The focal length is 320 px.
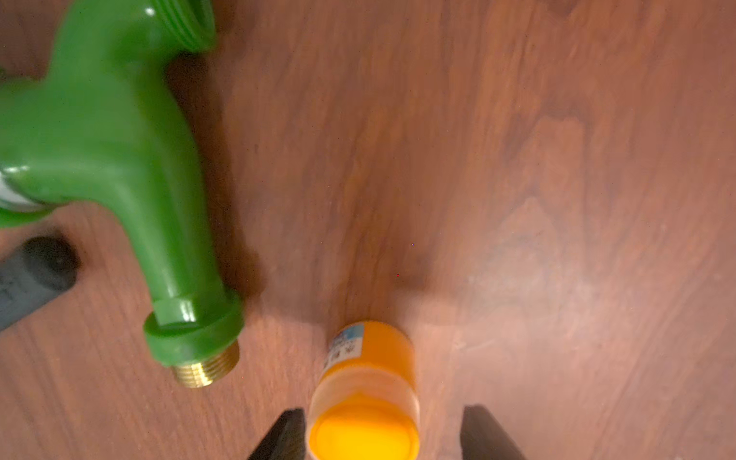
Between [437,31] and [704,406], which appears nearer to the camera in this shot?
[437,31]

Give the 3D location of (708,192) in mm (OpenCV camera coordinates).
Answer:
(102, -11, 91)

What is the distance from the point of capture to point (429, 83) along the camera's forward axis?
88 mm

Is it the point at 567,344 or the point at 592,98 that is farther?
the point at 567,344

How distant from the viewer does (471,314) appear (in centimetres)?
11.3

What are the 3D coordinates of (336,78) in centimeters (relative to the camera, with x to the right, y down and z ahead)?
(-0.8, -3.9, 9.0)

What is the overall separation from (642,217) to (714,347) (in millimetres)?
61

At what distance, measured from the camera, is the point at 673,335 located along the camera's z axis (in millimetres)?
109

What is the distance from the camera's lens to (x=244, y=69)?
0.298 feet

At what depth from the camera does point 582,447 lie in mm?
132

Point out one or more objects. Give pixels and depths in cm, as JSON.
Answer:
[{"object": "tabletop", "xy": [632, 187], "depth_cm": 9.2}, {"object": "green tap", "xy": [95, 137], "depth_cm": 7.7}, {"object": "orange paint can", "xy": [364, 433], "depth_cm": 8.5}]

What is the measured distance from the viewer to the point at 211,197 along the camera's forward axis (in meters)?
0.106

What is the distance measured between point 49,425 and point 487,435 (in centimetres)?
19.5

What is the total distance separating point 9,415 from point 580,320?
0.246 meters

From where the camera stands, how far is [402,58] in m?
0.086

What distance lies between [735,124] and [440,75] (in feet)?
0.271

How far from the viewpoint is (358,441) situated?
86 mm
